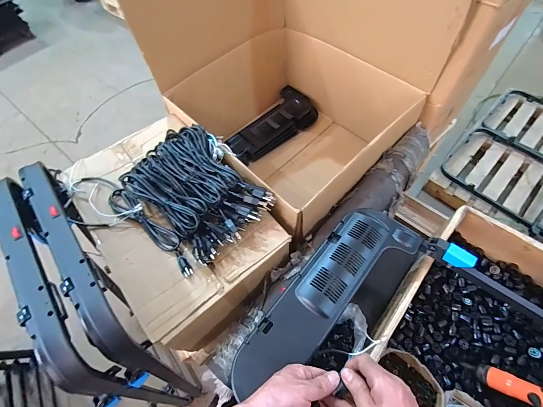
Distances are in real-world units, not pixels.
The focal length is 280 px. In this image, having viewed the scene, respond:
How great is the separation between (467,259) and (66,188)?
93.6cm

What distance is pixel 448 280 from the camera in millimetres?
732

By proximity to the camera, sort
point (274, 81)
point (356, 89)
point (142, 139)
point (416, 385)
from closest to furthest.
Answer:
point (416, 385)
point (142, 139)
point (356, 89)
point (274, 81)

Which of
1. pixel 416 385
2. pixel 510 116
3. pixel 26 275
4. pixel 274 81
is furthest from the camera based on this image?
pixel 510 116

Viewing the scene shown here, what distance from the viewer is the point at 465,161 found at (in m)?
1.736

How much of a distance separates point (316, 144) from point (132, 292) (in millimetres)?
775

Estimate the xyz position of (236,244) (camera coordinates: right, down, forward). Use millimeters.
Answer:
(-80, 93, 646)

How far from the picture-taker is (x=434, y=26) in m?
0.671

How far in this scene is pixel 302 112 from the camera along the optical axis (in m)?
1.085

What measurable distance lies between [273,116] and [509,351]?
976 millimetres

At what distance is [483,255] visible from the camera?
0.762m

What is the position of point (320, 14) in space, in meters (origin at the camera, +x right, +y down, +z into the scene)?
(0.149, -0.571, 0.858)

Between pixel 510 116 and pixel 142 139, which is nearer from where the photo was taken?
pixel 142 139

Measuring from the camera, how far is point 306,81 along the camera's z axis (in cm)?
109.7

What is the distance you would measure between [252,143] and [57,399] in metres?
1.390

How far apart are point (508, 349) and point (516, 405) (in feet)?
0.372

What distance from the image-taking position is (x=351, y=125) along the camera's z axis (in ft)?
3.481

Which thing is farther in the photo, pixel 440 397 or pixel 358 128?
pixel 358 128

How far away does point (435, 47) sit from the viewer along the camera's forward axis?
2.307 ft

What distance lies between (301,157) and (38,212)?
77.8cm

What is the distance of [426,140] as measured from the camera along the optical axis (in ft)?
2.755

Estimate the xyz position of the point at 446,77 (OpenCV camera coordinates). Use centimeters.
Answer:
(45.6, -32.7, 74.0)

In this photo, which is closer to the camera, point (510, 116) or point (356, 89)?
point (356, 89)
